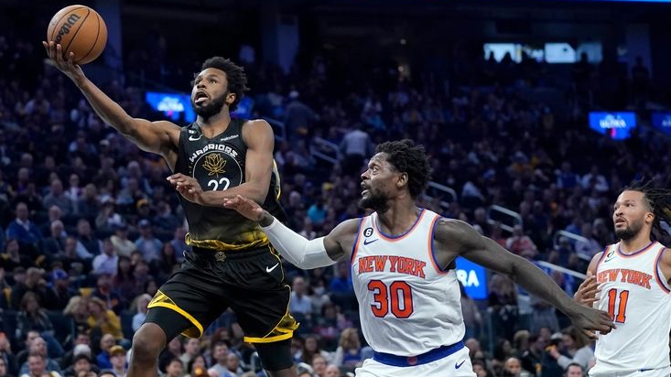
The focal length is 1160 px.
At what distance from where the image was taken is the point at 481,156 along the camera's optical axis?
25.1 metres

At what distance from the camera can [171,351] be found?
1295 cm

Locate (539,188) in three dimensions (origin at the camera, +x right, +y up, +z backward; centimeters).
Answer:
(422, -1, -2396)

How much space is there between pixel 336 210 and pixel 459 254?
12.5 meters

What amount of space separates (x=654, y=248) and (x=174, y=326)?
354 centimetres

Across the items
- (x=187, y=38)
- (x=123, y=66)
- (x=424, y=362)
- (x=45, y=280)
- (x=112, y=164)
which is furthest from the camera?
(x=187, y=38)

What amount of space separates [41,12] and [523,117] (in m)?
11.7

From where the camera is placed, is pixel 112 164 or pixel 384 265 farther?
pixel 112 164

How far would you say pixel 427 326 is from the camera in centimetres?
674

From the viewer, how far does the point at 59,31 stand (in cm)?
726

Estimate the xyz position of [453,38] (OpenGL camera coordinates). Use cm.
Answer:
(350, 444, -3440)

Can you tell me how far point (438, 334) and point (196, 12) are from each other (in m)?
25.1

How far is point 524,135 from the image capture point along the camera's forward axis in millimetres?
26886

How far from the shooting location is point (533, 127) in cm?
2790

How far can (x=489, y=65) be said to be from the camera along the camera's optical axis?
31246 mm

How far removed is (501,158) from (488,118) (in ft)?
8.77

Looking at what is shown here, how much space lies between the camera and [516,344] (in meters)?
14.9

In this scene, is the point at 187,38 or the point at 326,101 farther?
the point at 187,38

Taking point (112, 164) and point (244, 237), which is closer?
point (244, 237)

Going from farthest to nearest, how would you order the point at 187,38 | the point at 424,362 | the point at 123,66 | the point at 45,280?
the point at 187,38, the point at 123,66, the point at 45,280, the point at 424,362

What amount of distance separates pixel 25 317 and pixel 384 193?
7.49 meters

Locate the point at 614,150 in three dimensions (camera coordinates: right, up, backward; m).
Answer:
(6.66, 0.91, -27.66)

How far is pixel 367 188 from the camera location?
692 centimetres
